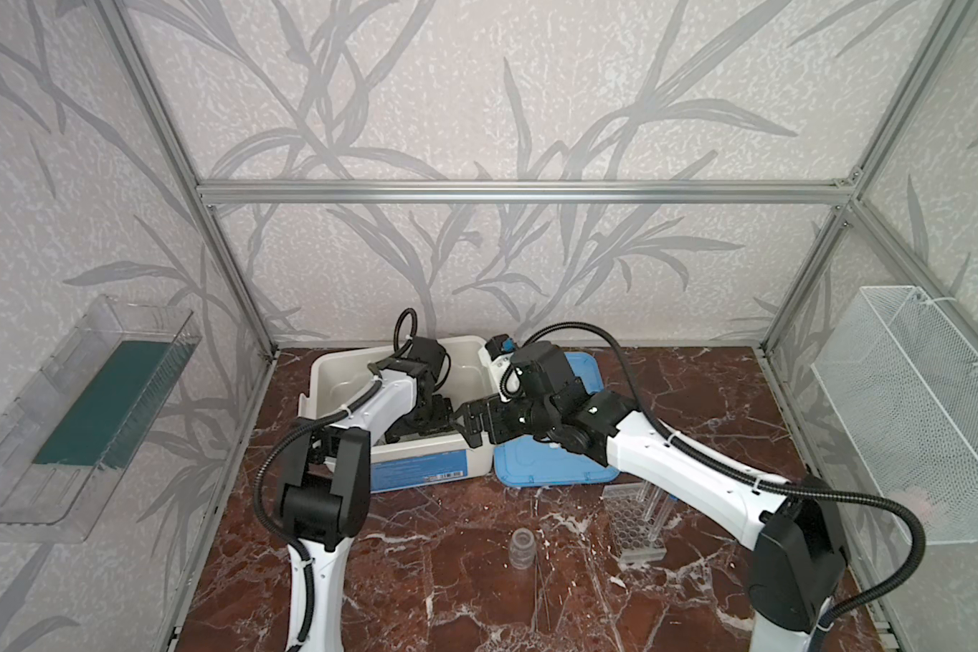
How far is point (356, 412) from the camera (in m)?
0.647
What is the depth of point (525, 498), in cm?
98.5
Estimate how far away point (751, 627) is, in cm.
84.1
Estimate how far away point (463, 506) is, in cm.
97.4
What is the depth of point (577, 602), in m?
0.865
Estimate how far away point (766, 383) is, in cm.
117.9
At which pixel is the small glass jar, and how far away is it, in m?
(522, 549), 0.848 m
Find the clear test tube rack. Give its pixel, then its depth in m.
(639, 515), 0.938 m
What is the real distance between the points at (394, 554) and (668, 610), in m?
0.466
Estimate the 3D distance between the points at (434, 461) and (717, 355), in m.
0.726
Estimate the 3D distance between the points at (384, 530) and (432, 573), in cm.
12.1
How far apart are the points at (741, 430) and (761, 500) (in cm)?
65.8
